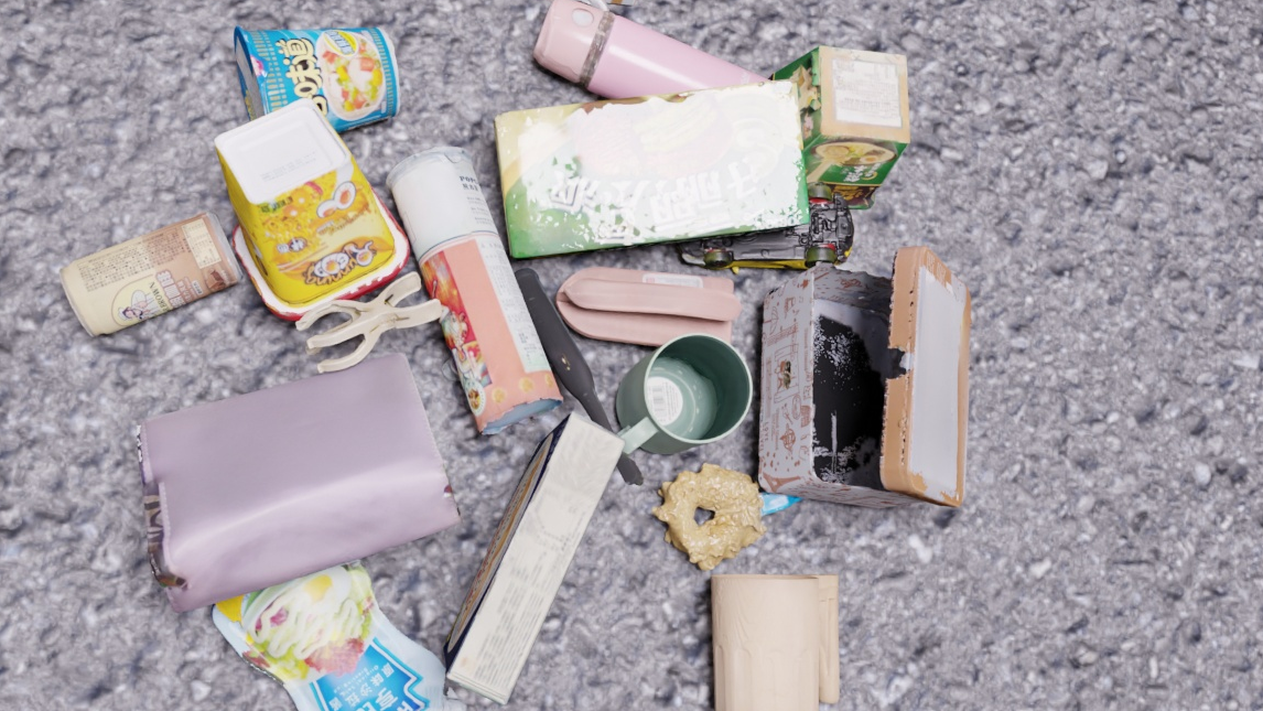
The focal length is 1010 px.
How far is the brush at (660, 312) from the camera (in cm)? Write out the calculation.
Edges: (555, 299), (739, 315)
Actual size across the view ≈ 14.9 cm
Apparent size = √((739 - 555)² + (315 - 299)²) = 185 px
Distance = focal length · actual size / apparent size = 1010 · 14.9 / 185 = 81.3 cm
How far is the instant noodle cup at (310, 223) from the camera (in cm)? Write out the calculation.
Edges: (253, 120), (354, 298)
Actual size across the view ≈ 14.9 cm
Apparent size = √((354 - 253)² + (298 - 120)²) = 205 px
Distance = focal length · actual size / apparent size = 1010 · 14.9 / 205 = 73.4 cm
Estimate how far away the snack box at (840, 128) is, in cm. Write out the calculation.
Edges: (853, 50), (854, 209)
Actual size across the view ≈ 13.5 cm
Apparent size = √((854 - 853)² + (209 - 50)²) = 159 px
Distance = focal length · actual size / apparent size = 1010 · 13.5 / 159 = 85.8 cm
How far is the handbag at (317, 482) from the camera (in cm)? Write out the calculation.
Edges: (147, 523), (434, 437)
Actual size across the view ≈ 21.0 cm
Apparent size = √((434 - 147)² + (523 - 437)²) = 300 px
Distance = focal length · actual size / apparent size = 1010 · 21.0 / 300 = 70.7 cm
